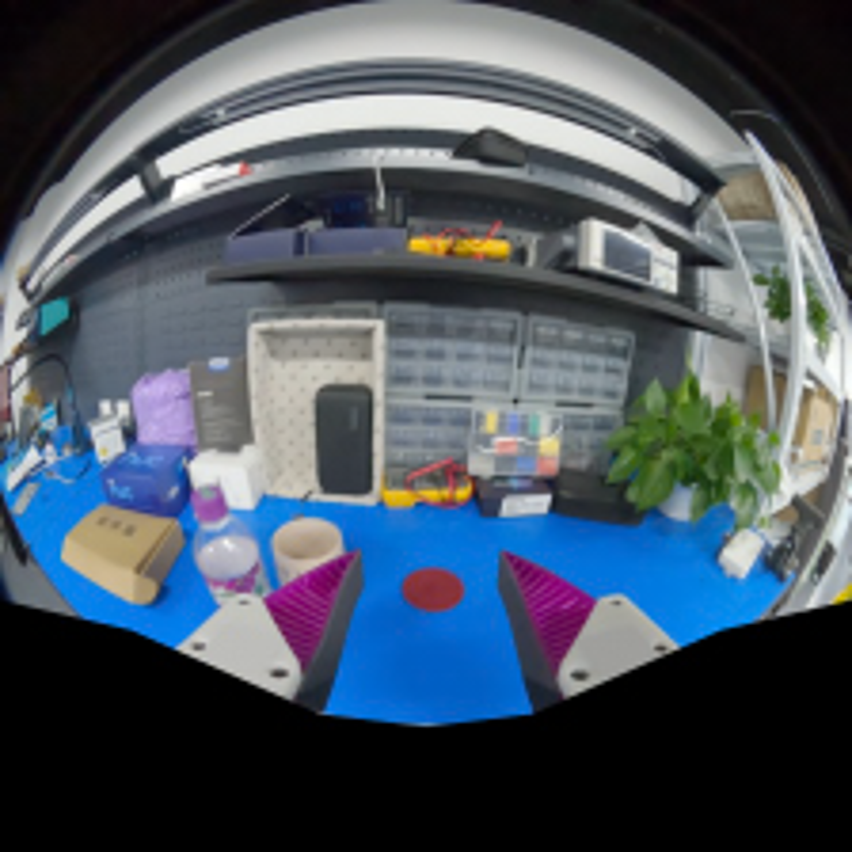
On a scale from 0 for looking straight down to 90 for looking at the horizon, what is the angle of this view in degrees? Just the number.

70

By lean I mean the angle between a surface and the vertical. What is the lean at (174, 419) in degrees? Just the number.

9

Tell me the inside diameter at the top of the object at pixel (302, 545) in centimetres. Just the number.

8.5

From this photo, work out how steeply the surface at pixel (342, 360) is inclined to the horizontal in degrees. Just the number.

89

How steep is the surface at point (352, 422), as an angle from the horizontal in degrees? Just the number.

89

